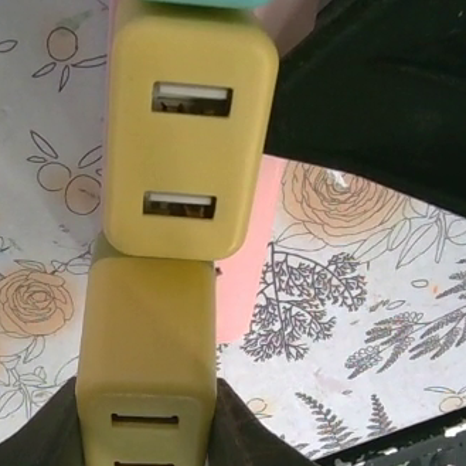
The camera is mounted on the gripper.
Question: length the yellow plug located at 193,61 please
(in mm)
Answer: 41 mm.

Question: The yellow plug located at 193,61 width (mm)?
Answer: 25 mm.

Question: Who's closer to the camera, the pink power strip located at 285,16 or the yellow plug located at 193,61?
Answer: The yellow plug.

